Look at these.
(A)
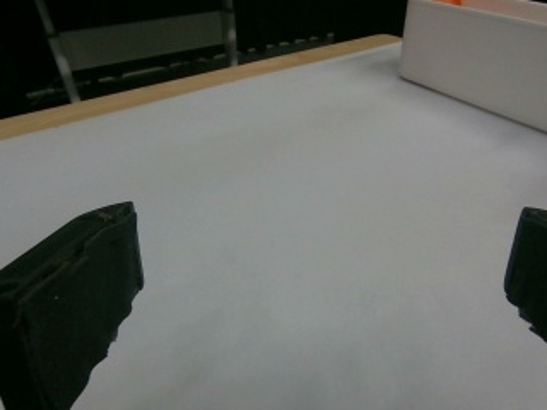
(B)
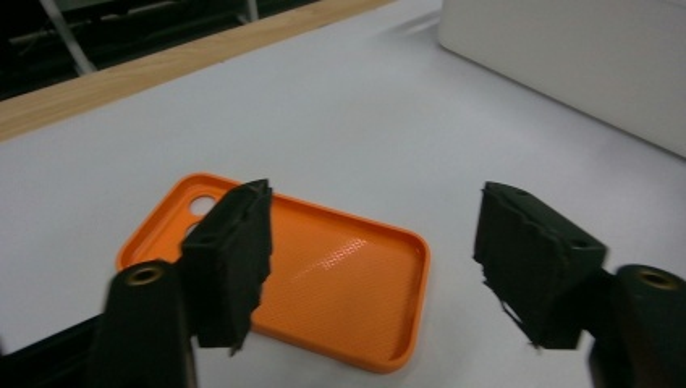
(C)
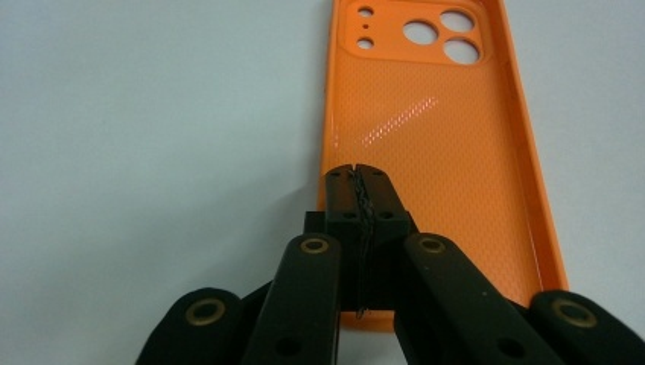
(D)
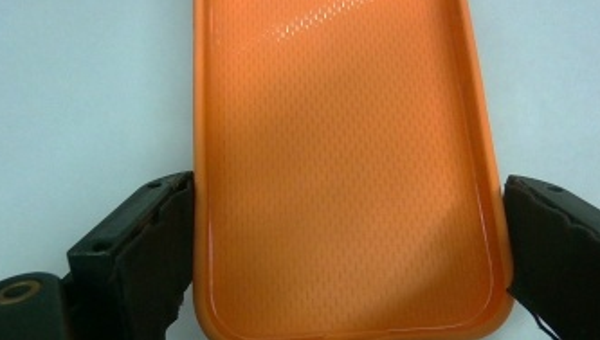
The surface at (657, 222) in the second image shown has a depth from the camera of nine inches.
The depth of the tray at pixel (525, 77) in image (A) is fourteen inches.
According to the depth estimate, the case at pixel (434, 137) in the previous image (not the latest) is five inches from the camera.
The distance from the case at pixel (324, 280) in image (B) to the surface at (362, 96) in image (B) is seven inches.
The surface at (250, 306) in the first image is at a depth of eight inches.
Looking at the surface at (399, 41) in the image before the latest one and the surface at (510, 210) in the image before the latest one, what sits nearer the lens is the surface at (510, 210) in the image before the latest one.
